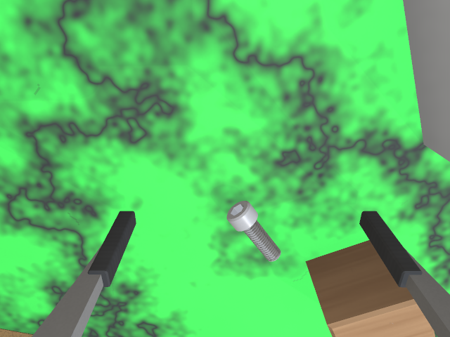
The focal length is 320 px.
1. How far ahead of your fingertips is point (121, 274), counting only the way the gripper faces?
0.006 metres
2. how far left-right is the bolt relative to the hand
0.002 metres right
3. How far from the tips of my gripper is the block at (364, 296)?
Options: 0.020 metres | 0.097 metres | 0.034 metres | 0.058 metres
0.058 metres
